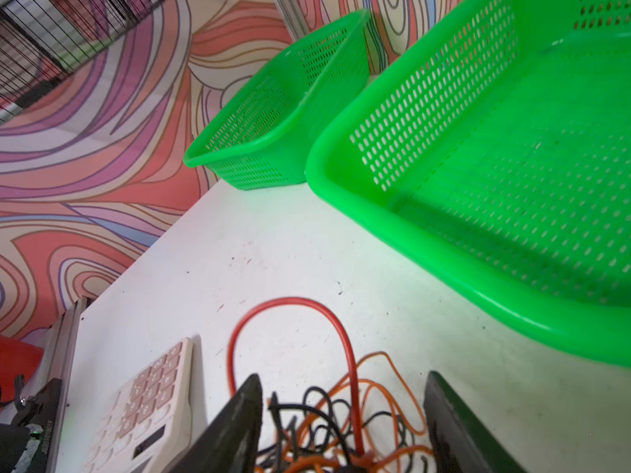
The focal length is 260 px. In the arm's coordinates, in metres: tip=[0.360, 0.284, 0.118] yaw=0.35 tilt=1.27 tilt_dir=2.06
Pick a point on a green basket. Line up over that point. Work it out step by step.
Green basket: pixel (252, 145)
Spot straight below the gripper: (412, 443)
Offset right in the image ≈ -0.127 m
Offset up in the image ≈ 0.274 m
Image right, in the arm's axes = (cos(yaw), sin(yaw)) = (cos(0.35), sin(0.35)) = (0.939, 0.343)
Image up, in the arm's axes = (-sin(yaw), cos(yaw)) = (-0.343, 0.939)
Move = offset right × image right + offset up × image up = -0.127 × (0.939, 0.343) + 0.274 × (-0.343, 0.939) = (-0.213, 0.214) m
New position = tip + move = (0.360, 0.284) + (-0.213, 0.214) = (0.147, 0.498) m
Length of the move = √((-0.213)² + 0.214²) = 0.302 m
Lined up before the move (within 0.02 m)? 0.302 ≥ 0.02, so no
